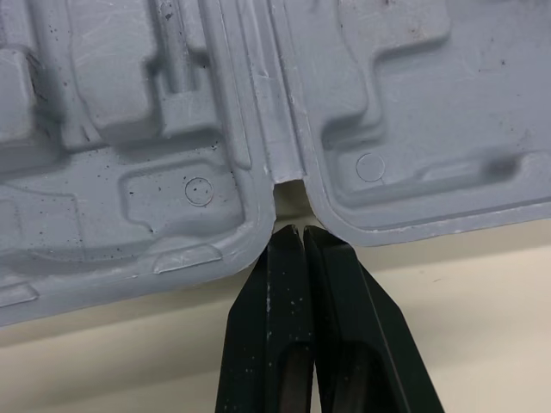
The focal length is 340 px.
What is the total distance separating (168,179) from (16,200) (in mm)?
43

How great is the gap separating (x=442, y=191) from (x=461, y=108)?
29mm

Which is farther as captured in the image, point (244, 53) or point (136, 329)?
point (136, 329)

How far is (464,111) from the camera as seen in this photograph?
10.3 centimetres

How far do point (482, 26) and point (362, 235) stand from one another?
0.08 m

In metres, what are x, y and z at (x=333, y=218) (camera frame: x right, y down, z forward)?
(0.014, 0.001, 0.081)

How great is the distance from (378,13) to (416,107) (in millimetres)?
29

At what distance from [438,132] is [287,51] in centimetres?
5.3

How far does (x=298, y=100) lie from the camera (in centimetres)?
8.4

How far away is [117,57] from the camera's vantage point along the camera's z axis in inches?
3.36

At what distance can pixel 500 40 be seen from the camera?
0.10 m

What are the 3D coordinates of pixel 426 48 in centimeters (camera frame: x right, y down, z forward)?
(4.6, -4.9, 9.9)

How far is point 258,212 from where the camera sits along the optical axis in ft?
0.27

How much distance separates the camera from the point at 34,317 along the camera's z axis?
0.254 ft

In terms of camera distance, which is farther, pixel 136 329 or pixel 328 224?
pixel 136 329

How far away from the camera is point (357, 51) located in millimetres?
94

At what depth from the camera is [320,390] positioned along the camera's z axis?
0.226 ft

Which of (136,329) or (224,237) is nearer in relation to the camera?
(224,237)

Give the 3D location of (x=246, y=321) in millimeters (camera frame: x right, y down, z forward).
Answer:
(-5, 20, 63)

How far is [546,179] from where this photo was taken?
0.09m
